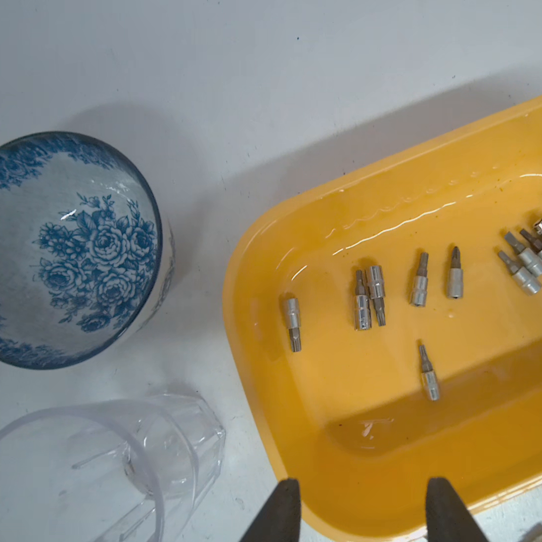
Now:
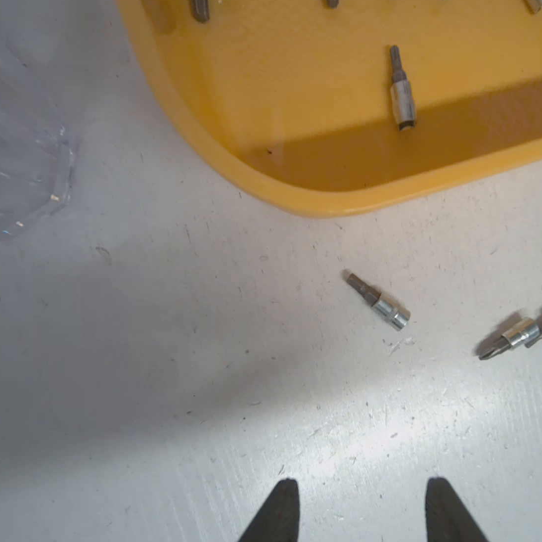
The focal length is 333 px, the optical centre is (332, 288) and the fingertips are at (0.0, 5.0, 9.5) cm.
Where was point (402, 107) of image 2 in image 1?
[430, 391]
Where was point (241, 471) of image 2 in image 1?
out of view
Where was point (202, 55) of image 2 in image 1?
[293, 369]
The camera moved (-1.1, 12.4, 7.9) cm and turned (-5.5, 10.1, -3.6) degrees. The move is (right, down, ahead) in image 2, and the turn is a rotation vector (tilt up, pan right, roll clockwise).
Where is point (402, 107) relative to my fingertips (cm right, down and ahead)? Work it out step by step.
In image 1: (430, 391)
Lens distortion: small, but non-square pixels can throw off triangulation
Estimated depth ≈ 16.0 cm
Right of the camera ≈ 3.4 cm
Down from the camera ≈ -8.2 cm
From the fingertips = (right, down, depth) - fingertips = (3.4, -8.2, 16.0) - (0.0, 5.0, 9.5) = (3.4, -13.2, 6.5) cm
Between the fingers? no
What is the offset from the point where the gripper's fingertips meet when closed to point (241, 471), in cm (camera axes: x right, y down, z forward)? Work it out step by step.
In image 1: out of view, so can't triangulate
Estimated depth ≈ 15.8 cm
Right of the camera ≈ -4.4 cm
Down from the camera ≈ 8.1 cm
From the fingertips = (right, down, depth) - fingertips = (-4.4, 8.1, 15.8) - (0.0, 5.0, 9.5) = (-4.4, 3.1, 6.3) cm
Between the fingers? no
